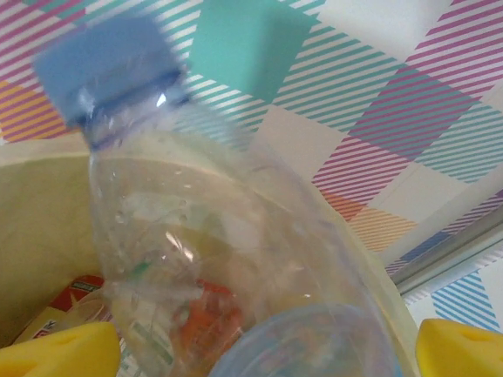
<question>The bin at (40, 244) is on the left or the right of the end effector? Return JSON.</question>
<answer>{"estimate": "left"}</answer>
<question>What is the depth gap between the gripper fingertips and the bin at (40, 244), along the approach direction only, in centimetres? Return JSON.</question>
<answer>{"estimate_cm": 10.3}</answer>
